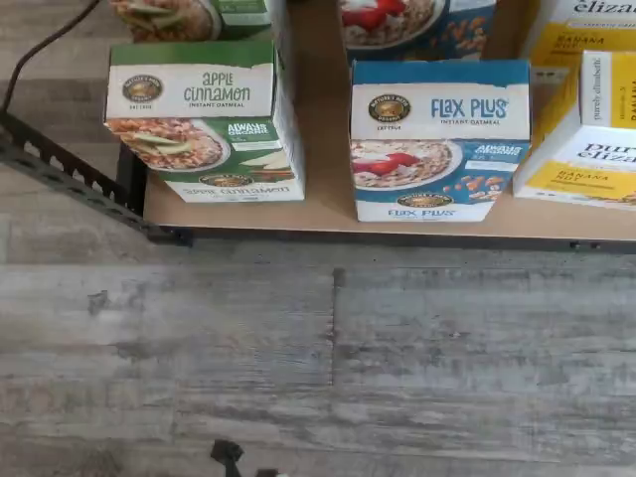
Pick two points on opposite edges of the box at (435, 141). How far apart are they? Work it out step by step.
Real size ~ 12.1 cm
Edge pixels: (351, 141), (529, 141)
Size in the image = 529 - 351 = 178 px
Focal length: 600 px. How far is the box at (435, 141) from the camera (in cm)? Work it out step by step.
Depth = focal length * real size / size in the image = 600 * 12.1 / 178 = 40.8 cm
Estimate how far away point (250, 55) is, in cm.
44.4
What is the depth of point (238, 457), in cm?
66.9
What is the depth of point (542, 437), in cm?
64.1
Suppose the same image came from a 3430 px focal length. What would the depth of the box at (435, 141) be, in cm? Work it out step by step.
Depth = focal length * real size / size in the image = 3430 * 12.1 / 178 = 233.2 cm
